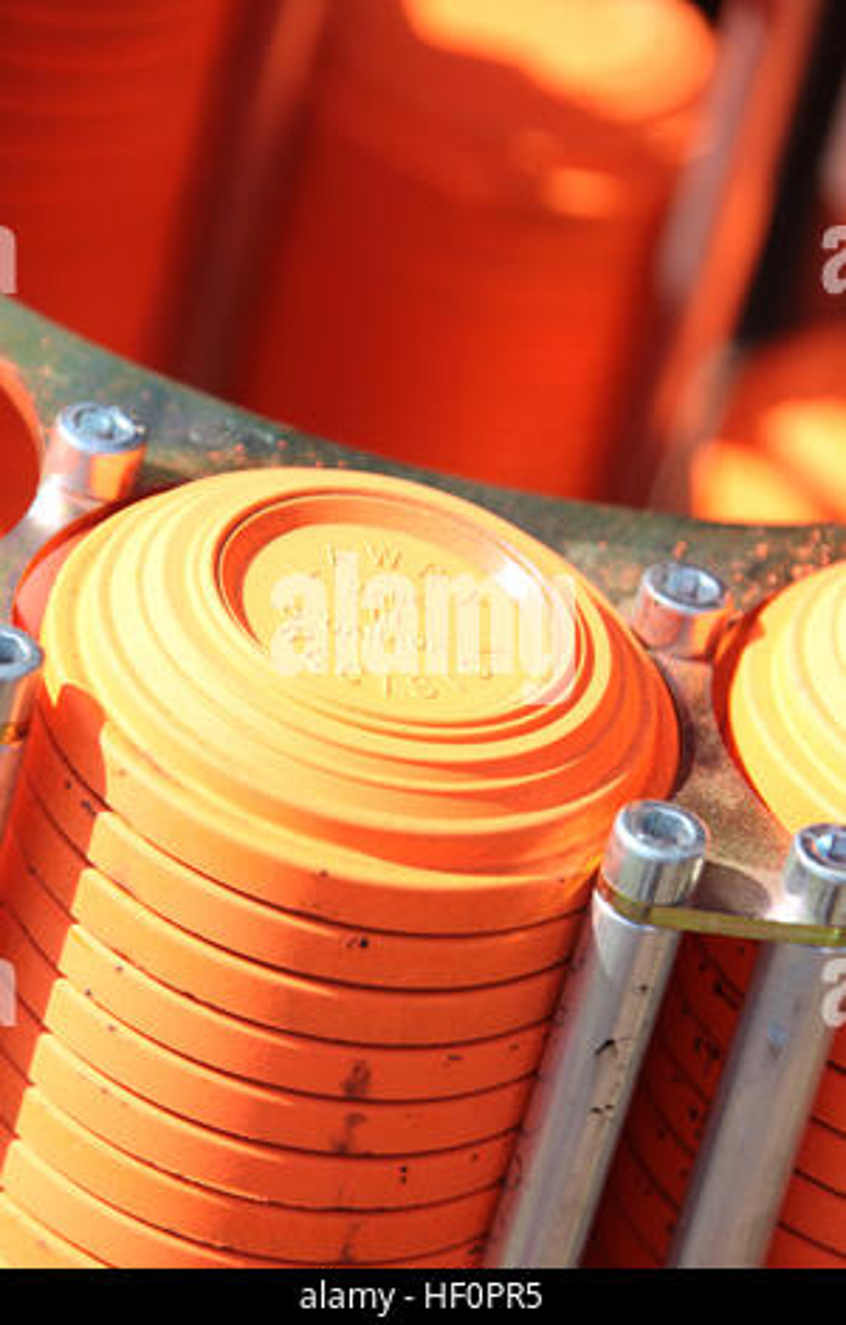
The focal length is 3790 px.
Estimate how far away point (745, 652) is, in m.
0.699
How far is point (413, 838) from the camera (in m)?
0.620
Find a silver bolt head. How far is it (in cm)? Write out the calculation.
Location: (655, 852)
Opposite edges: (630, 900), (681, 807)
Size in pixels = sqrt((681 - 630)**2 + (900 - 807)**2) = 106 px
Physical size ~ 1.8 cm
Distance from the camera = focal length * physical size / size in pixels = 3790 * 1.8 / 106 = 64.4 cm
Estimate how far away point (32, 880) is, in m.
0.644
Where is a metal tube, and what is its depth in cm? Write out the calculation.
Location: (599, 1044)
Opposite edges: (531, 1264), (666, 807)
Size in pixels = sqrt((666 - 531)**2 + (1264 - 807)**2) = 477 px
Physical size ~ 8.2 cm
Distance from the camera = focal length * physical size / size in pixels = 3790 * 8.2 / 477 = 65.2 cm
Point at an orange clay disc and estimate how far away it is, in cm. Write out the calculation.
Location: (336, 737)
Opposite edges: (49, 613), (664, 787)
Size in pixels = sqrt((664 - 49)**2 + (787 - 613)**2) = 639 px
Physical size ~ 10.7 cm
Distance from the camera = focal length * physical size / size in pixels = 3790 * 10.7 / 639 = 63.5 cm
